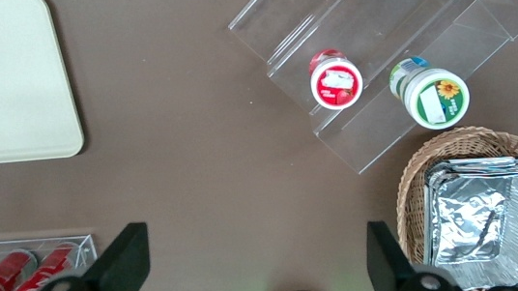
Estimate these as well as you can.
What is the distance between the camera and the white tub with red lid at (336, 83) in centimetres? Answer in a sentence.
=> The white tub with red lid at (336, 83) sits 39.5 cm from the camera.
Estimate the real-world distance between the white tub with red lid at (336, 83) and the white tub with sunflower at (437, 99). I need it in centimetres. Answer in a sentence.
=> distance from the white tub with red lid at (336, 83) to the white tub with sunflower at (437, 99) is roughly 10.3 cm
